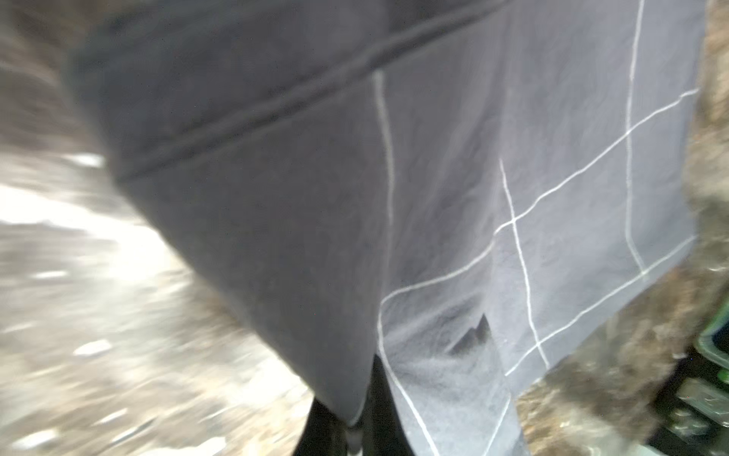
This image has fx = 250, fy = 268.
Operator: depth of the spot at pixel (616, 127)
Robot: I'd estimate 119 mm.
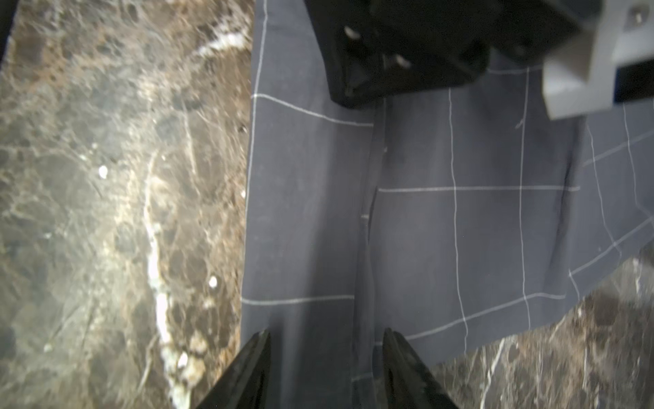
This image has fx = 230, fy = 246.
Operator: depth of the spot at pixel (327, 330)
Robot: I'd estimate 132 mm.
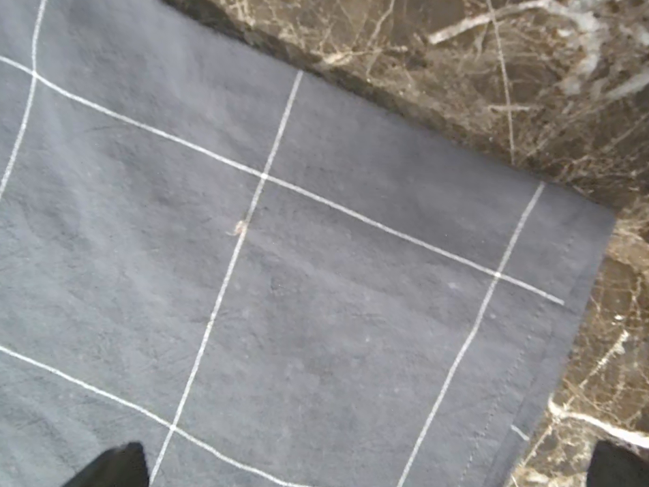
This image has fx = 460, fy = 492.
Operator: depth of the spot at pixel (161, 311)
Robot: I'd estimate 184 mm.
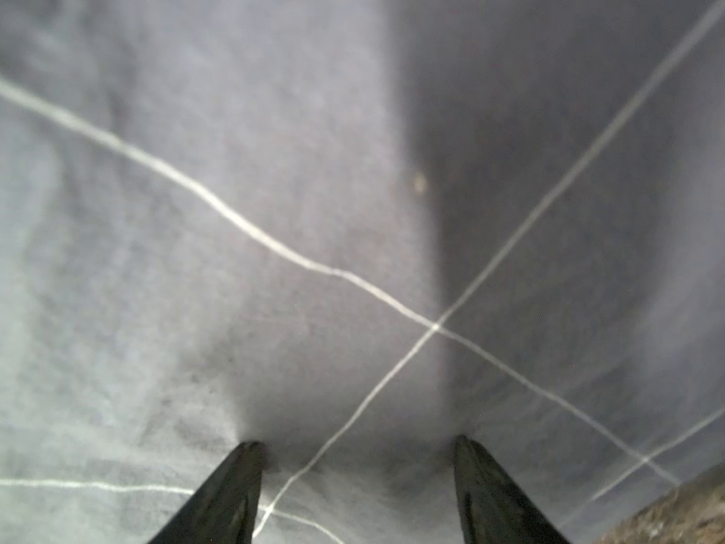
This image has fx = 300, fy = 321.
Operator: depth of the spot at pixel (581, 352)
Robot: I'd estimate 85 mm.
